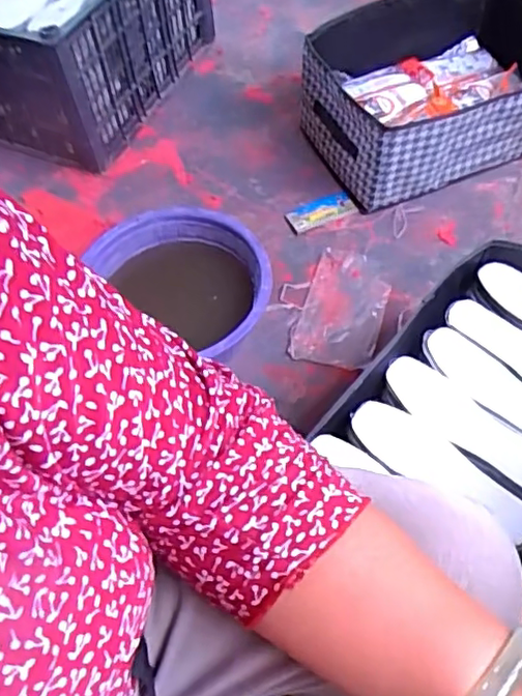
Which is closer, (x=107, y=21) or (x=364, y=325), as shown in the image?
(x=364, y=325)

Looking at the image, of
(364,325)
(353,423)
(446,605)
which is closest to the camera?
(446,605)

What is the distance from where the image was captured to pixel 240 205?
119.6 centimetres

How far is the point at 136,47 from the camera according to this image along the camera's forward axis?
1.30m

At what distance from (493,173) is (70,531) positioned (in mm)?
1108

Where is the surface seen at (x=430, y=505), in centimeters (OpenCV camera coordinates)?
(10.1, 9.4, 37.6)

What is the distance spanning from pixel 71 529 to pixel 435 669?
0.565ft

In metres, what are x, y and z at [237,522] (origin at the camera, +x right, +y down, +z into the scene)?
(-0.012, 0.088, 0.320)

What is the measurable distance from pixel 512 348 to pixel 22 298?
27.77 inches

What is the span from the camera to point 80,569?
0.906 feet

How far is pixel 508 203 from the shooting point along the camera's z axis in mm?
1143

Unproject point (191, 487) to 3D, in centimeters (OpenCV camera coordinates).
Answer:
(-3.6, 7.2, 32.9)

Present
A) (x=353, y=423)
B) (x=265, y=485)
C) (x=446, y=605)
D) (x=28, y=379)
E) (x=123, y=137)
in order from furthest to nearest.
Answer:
(x=123, y=137) → (x=353, y=423) → (x=265, y=485) → (x=446, y=605) → (x=28, y=379)

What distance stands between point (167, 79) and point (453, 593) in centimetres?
135.9

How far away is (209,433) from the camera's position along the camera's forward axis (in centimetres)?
33.0

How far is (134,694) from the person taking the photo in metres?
0.39

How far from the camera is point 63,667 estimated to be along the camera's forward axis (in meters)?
0.27

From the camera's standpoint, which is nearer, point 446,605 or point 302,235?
point 446,605

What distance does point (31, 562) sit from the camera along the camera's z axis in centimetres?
25.4

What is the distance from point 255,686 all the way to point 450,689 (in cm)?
17.1

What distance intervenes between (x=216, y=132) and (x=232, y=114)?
8.1 centimetres

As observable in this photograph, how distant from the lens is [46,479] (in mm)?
266
